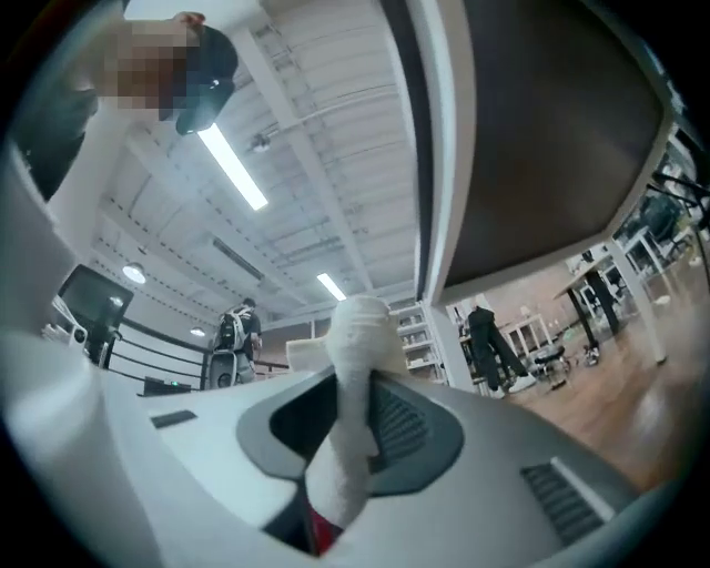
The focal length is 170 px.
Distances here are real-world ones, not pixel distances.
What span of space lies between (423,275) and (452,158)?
32.0cm

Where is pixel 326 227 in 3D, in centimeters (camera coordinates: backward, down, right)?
(-297.9, -98.5, -52.4)

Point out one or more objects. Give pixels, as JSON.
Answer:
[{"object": "cloth", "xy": [352, 399]}]

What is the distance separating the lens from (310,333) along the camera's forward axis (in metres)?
4.731

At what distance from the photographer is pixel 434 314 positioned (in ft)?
1.521

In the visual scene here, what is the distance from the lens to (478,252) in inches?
14.10

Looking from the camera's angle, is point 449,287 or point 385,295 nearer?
point 449,287

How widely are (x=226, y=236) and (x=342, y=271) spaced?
2607 millimetres

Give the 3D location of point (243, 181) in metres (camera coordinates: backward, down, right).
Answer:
(-1.517, -1.131, -1.261)

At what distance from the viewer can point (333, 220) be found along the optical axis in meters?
2.470

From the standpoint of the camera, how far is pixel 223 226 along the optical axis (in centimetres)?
237.9

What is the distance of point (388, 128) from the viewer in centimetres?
170.1

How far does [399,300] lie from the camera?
4537 mm

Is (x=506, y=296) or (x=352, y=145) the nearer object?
(x=352, y=145)

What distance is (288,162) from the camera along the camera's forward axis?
1.908 m

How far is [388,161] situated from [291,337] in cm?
503.4

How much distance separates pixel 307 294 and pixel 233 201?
123.43 inches

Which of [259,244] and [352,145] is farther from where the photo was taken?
[259,244]
